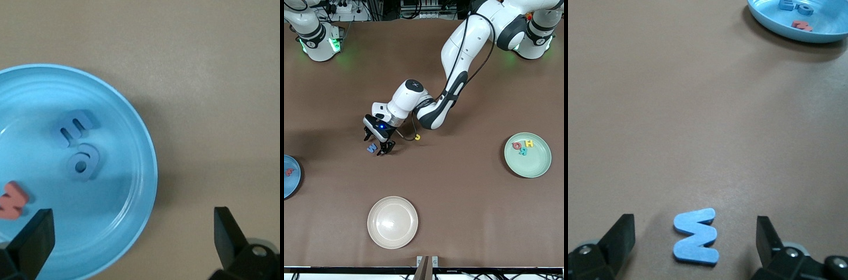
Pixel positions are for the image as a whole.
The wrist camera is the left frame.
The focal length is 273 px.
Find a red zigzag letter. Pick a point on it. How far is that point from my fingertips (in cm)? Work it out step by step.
Where the fingertips would meet: at (134, 211), depth ≈ 16.4 cm
Red zigzag letter: at (10, 200), depth ≈ 24.7 cm
Ahead = object depth - fingertip depth = 24.7 - 16.4 = 8.3 cm
Right of the fingertips ≈ -12.0 cm
Down from the fingertips ≈ 2.1 cm
Straight-line distance = √(ahead² + right² + down²) = √(8.3² + (-12.0)² + 2.1²) = 14.7 cm
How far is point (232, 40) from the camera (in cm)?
27.0
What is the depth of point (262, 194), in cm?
28.0
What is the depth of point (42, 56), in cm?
25.4
